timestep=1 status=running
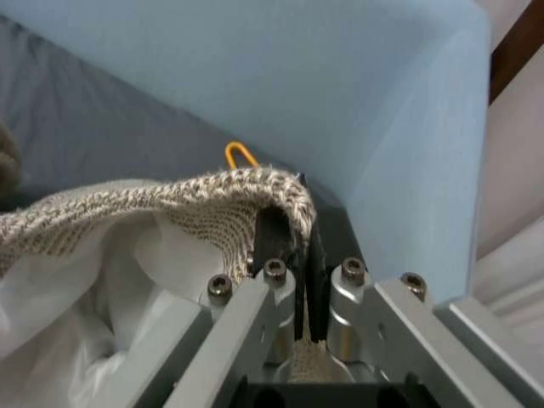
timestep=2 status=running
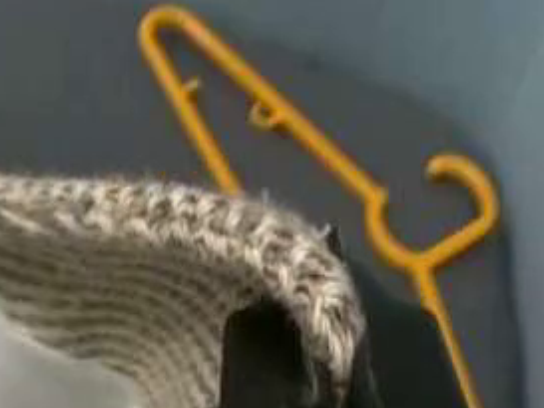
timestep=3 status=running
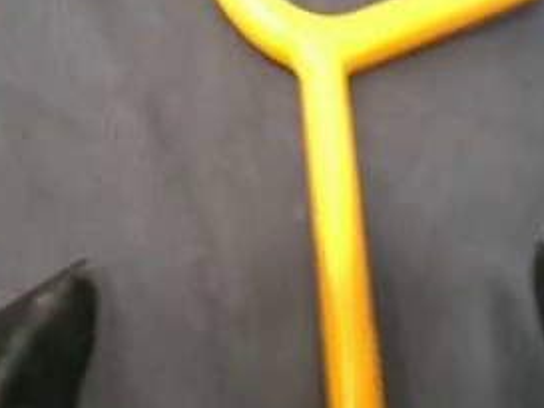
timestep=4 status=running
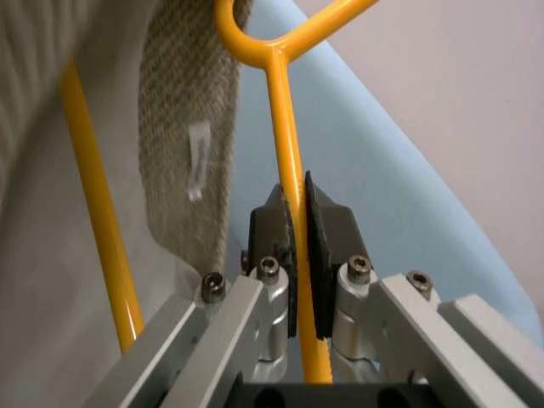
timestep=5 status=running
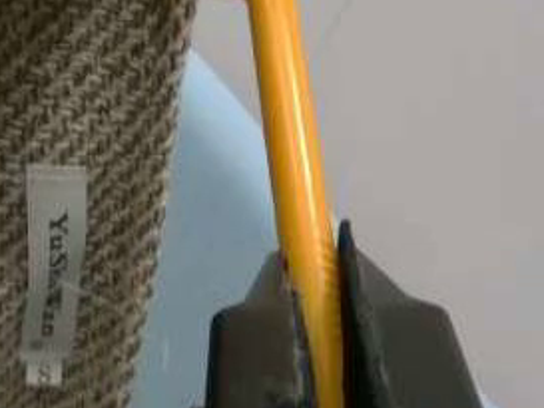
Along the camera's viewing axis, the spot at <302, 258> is 0.130 metres out.
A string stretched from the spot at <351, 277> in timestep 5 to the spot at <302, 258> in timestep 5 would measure 0.011 metres.
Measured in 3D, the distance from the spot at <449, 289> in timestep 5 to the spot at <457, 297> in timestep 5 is 0.010 metres.
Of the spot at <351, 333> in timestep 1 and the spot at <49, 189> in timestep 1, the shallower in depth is the spot at <351, 333> in timestep 1.
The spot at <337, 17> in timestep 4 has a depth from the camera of 0.145 metres.
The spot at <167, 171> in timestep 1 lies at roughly 0.556 metres from the camera.
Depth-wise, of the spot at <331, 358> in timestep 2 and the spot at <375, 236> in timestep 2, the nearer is the spot at <331, 358> in timestep 2.
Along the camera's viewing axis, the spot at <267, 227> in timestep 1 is 0.120 metres out.
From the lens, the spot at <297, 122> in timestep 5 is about 0.134 metres away.
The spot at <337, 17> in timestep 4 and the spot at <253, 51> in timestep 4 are 0.049 metres apart.
